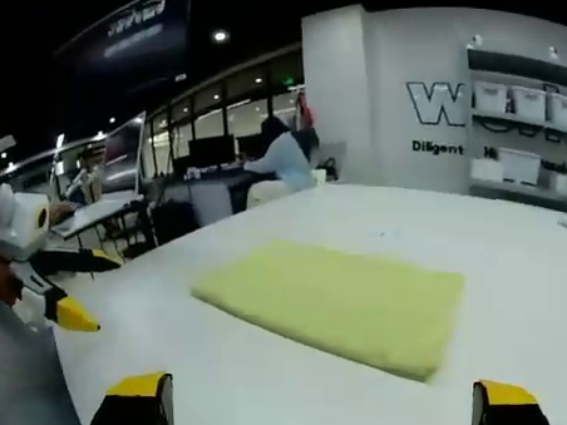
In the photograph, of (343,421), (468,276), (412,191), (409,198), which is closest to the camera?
(343,421)

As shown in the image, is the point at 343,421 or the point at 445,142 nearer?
the point at 343,421

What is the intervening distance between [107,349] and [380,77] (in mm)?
2933

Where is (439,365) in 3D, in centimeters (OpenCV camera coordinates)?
(14.3, 13.8, 18.4)

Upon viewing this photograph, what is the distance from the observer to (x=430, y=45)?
6.532 feet

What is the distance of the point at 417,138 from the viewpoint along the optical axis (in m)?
2.346

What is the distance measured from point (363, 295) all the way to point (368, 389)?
0.494 feet

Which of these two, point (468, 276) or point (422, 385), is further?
point (468, 276)

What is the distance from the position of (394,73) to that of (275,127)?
1.371 m

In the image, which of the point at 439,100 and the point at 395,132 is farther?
the point at 395,132

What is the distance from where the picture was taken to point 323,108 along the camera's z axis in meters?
2.624

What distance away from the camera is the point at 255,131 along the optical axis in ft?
13.409

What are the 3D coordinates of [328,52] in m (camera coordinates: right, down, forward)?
(0.398, -1.736, 2.430)

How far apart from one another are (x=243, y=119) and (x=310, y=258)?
4127mm

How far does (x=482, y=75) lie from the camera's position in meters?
1.753

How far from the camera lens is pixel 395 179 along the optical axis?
100.87 inches

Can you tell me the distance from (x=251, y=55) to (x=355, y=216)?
385.1cm

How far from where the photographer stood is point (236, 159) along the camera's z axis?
324.5cm

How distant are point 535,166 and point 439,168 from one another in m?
0.983

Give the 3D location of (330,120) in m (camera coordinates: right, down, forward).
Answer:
(0.455, -0.961, 2.609)

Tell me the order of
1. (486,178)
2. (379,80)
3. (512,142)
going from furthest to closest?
(379,80) → (512,142) → (486,178)

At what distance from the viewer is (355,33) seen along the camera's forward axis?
219.6cm

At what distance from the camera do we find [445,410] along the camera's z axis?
13.6 centimetres
